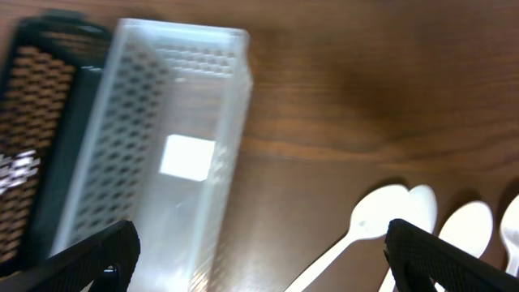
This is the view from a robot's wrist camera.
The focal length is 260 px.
In the camera picture, the vertical way to aim at the black basket near column 54, row 61 is up.
To grasp the black basket near column 54, row 61, the jaws have to slide left.
The gap between the jaw tips and the white basket near column 152, row 179 is about 24.6 cm.
The arm's lateral step to align the jaws with the white plastic spoon near column 465, row 232 is 19.6 cm to the right.
The forward distance from the fingertips along the gripper's pointing direction to the black basket near column 54, row 61 is 24.2 cm.
